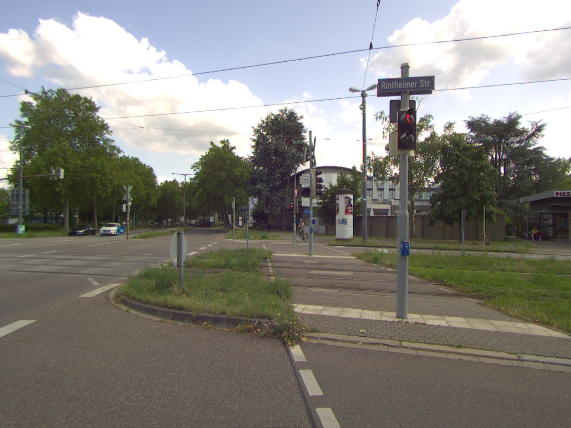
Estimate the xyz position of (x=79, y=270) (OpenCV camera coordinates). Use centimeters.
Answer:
(-584, 153, 980)

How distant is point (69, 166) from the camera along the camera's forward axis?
136ft

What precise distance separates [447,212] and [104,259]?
2632cm

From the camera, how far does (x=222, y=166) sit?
49089mm

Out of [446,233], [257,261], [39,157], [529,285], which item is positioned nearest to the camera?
[529,285]

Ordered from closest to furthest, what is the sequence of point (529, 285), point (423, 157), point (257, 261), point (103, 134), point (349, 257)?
point (529, 285) < point (257, 261) < point (349, 257) < point (423, 157) < point (103, 134)

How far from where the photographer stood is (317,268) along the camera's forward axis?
418 inches

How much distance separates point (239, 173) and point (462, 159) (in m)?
28.3

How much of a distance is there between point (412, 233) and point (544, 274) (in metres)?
25.4

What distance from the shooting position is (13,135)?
1736 inches

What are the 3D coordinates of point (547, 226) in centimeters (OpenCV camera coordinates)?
(2235, 102, 3061)

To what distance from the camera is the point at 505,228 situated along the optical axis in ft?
102

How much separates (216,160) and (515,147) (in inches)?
1648

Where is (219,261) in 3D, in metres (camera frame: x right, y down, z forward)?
(-2.15, 1.49, 11.36)

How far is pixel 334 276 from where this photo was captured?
9.07m

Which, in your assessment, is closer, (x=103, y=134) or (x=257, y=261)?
(x=257, y=261)

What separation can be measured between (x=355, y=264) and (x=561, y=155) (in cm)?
6370

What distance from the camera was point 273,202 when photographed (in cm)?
5164

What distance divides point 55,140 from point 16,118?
283 inches

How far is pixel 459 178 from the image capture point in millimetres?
28469

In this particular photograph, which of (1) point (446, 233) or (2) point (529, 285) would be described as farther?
(1) point (446, 233)

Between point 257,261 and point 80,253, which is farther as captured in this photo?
point 80,253

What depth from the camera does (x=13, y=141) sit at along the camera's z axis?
1779 inches
